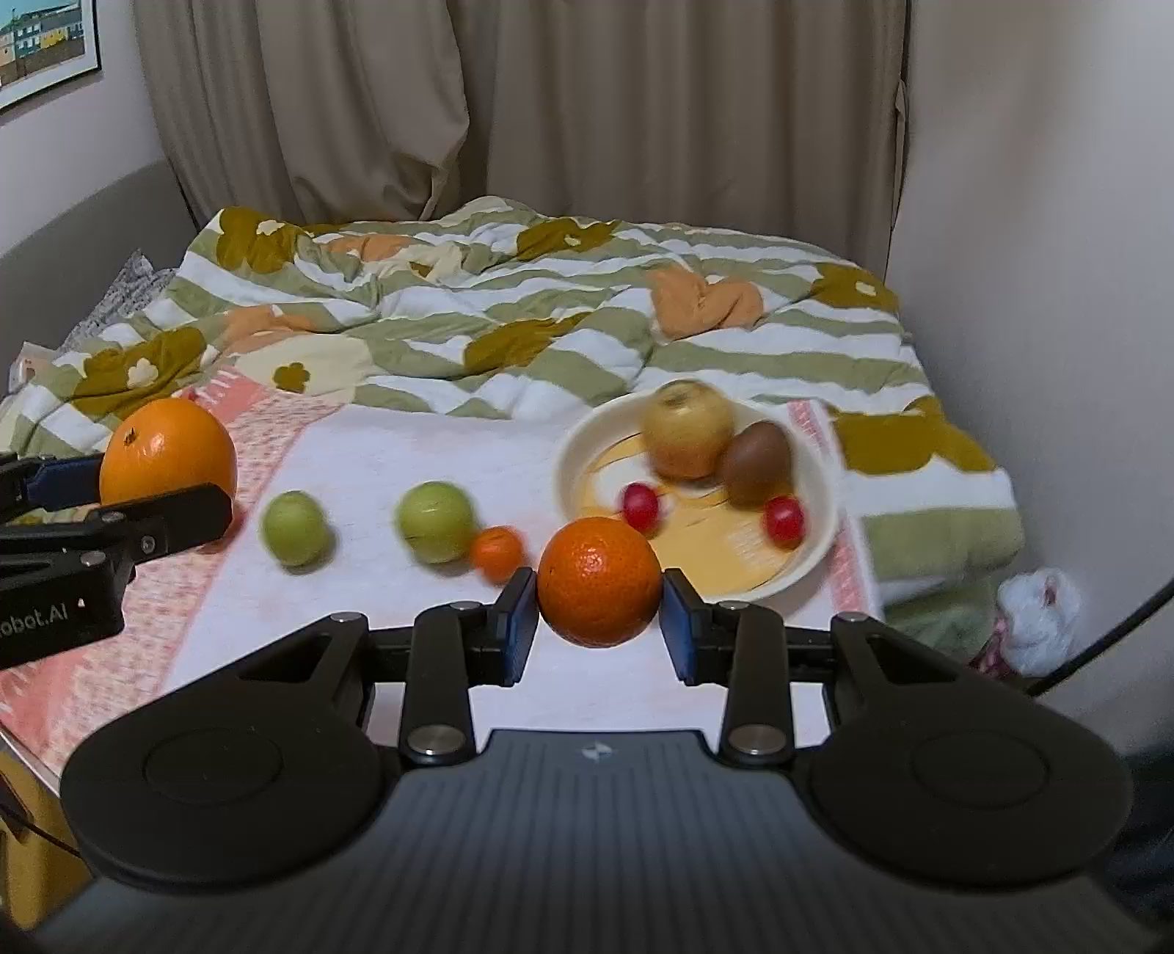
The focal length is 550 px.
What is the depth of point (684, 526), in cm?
37.5
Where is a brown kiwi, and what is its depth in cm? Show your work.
Location: (756, 461)
Opposite edges: (741, 432), (771, 497)
Apparent size = sqrt((771 - 741)^2 + (497 - 432)^2) = 72 px
Real size: about 5.1 cm
Distance from the camera = focal length * real size / apparent size = 550 * 5.1 / 72 = 39.0 cm
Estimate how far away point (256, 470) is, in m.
0.431
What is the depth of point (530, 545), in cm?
37.2
